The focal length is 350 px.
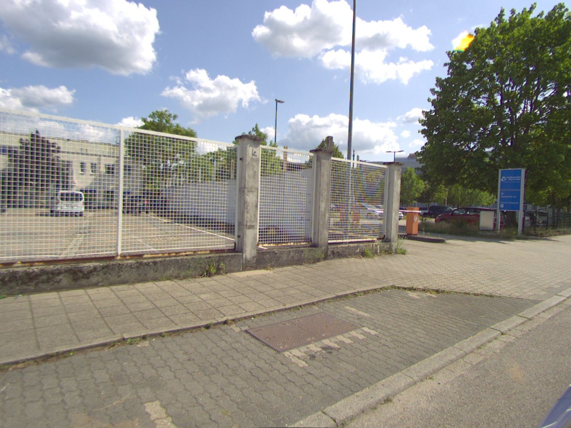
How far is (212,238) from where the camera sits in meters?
6.24

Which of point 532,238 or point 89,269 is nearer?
point 89,269

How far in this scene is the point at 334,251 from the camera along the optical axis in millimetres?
8044

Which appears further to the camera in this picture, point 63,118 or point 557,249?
point 557,249

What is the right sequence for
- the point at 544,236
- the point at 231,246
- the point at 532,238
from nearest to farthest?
the point at 231,246, the point at 532,238, the point at 544,236

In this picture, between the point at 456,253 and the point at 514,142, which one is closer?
the point at 456,253

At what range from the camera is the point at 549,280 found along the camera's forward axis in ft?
23.8

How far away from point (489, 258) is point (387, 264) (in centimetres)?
367

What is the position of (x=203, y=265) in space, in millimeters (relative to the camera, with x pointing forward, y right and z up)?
(5998, -1364, -825)

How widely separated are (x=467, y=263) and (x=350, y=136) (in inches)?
181

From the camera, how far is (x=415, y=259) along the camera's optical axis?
8.60 m

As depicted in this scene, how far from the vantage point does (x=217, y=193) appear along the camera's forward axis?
20.4 ft

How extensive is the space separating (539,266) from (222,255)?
7.80 meters

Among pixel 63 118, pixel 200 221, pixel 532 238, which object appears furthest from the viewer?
pixel 532 238

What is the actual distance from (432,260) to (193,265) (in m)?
5.84

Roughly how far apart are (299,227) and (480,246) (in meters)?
7.57

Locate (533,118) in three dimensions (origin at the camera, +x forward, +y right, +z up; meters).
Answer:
(18.24, 13.09, 4.83)

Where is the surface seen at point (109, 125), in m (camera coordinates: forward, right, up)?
(5.21, -2.55, 1.24)

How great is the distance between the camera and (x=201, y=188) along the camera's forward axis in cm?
601

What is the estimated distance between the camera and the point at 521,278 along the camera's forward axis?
7.30 m

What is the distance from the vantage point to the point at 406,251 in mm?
9454

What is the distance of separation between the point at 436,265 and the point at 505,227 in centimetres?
1571

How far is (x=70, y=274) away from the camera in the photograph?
15.9ft
